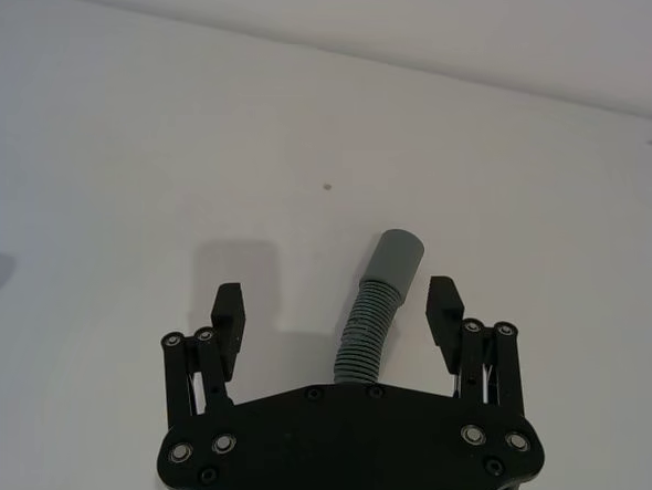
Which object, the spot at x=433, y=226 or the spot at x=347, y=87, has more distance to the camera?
The spot at x=347, y=87
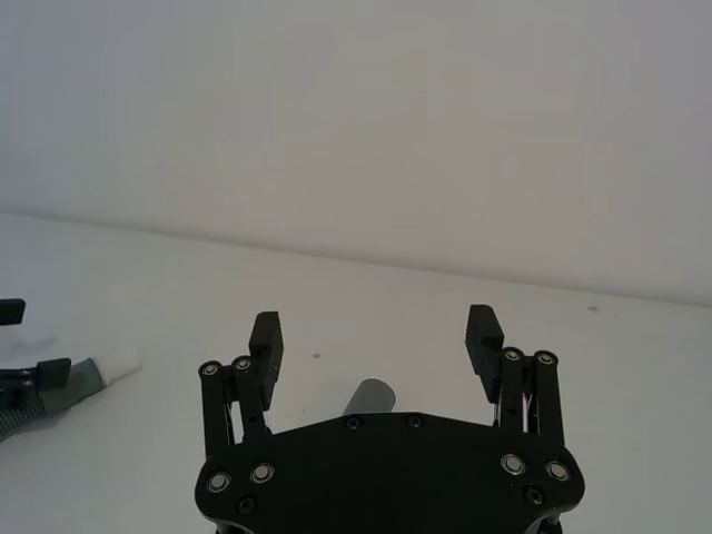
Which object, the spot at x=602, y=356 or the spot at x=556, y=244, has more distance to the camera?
The spot at x=556, y=244
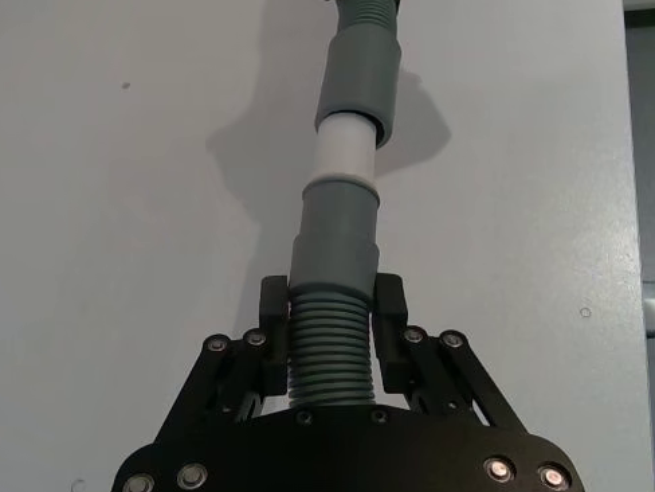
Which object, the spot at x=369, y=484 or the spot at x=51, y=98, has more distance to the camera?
The spot at x=51, y=98
